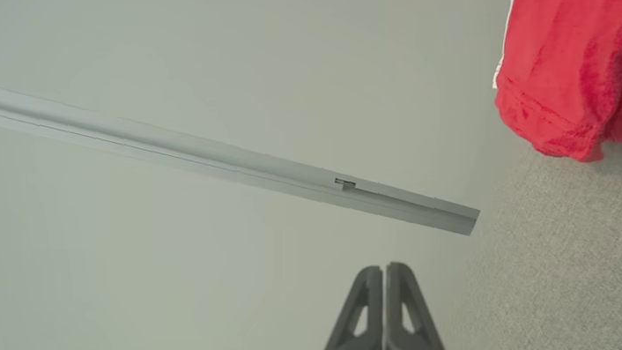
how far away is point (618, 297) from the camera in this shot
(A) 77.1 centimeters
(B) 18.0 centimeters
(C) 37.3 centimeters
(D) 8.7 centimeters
B
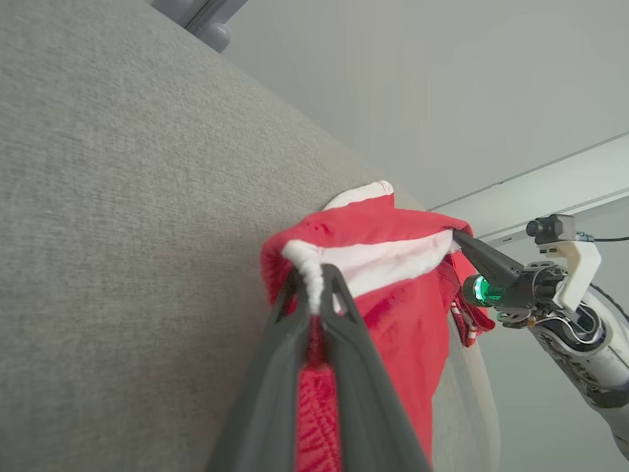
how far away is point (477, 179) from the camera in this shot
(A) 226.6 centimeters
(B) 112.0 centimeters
B
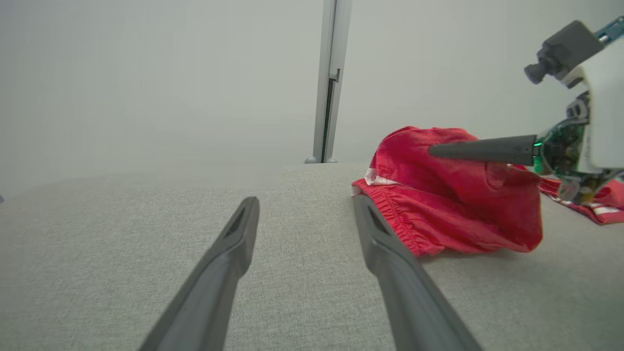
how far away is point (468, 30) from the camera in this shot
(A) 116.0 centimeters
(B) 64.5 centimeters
B
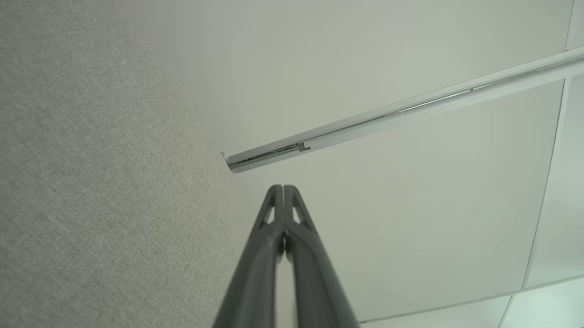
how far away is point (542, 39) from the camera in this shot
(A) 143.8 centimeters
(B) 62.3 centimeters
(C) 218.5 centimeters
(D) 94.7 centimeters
B
